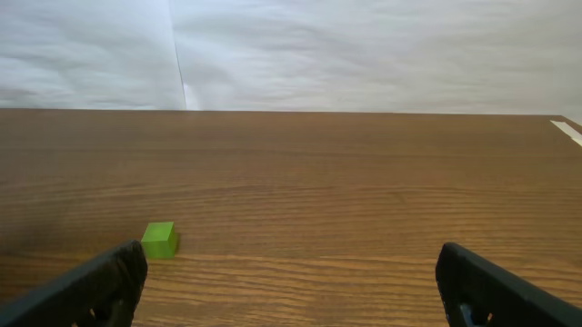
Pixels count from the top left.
1. Estimate the distance from the camera to pixel (x=55, y=143).
51.0cm
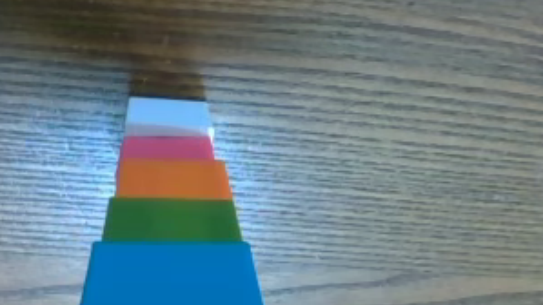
2. Estimate the distance from the camera to pixel (x=224, y=133).
20.1cm
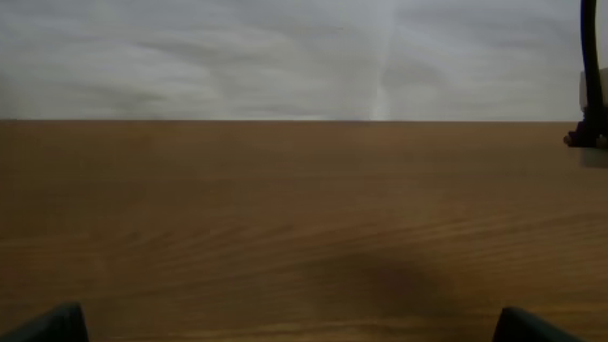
3. Estimate the distance from the camera to pixel (x=72, y=268).
34.4cm
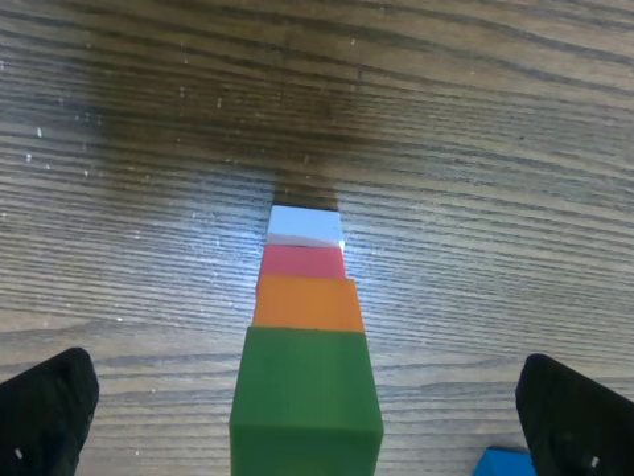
4. Estimate the distance from the camera to pixel (x=103, y=292).
17.9cm
